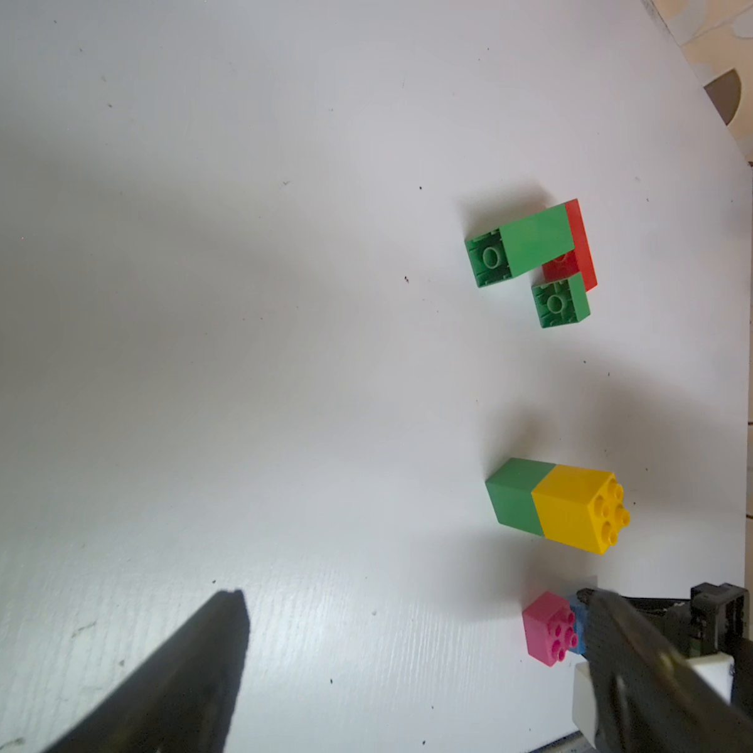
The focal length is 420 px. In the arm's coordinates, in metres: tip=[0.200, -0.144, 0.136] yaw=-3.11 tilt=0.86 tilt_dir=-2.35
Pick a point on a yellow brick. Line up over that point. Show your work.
Yellow brick: at (580, 497)
Where the gripper would land: (243, 516)
Error right in the image ≈ 0.160 m
Error up in the image ≈ -0.002 m
Image right, in the arm's axes = (cos(yaw), sin(yaw)) = (cos(-3.11), sin(-3.11)) = (-1.000, -0.032)
Image up, in the arm's axes = (-sin(yaw), cos(yaw)) = (0.032, -1.000)
Move = error right × image right + error up × image up = 0.160 × (-1.000, -0.032) + (-0.002) × (0.032, -1.000) = (-0.160, -0.003) m
New position = tip + move = (0.200, -0.144) + (-0.160, -0.003) = (0.040, -0.147) m
Length of the move = √((-0.160)² + (-0.003)²) = 0.160 m
Lined up to begin with (within 0.02 m)? 0.160 ≥ 0.02, so no
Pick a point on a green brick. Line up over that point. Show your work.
Green brick: at (513, 482)
Where the gripper would land: (243, 516)
Error right in the image ≈ 0.159 m
Error up in the image ≈ 0.001 m
Image right, in the arm's axes = (cos(yaw), sin(yaw)) = (cos(-3.11), sin(-3.11)) = (-1.000, -0.032)
Image up, in the arm's axes = (-sin(yaw), cos(yaw)) = (0.032, -1.000)
Move = error right × image right + error up × image up = 0.159 × (-1.000, -0.032) + 0.001 × (0.032, -1.000) = (-0.159, -0.006) m
New position = tip + move = (0.200, -0.144) + (-0.159, -0.006) = (0.041, -0.150) m
Length of the move = √((-0.159)² + (-0.006)²) = 0.159 m
Lined up to begin with (within 0.02 m)? 0.159 ≥ 0.02, so no
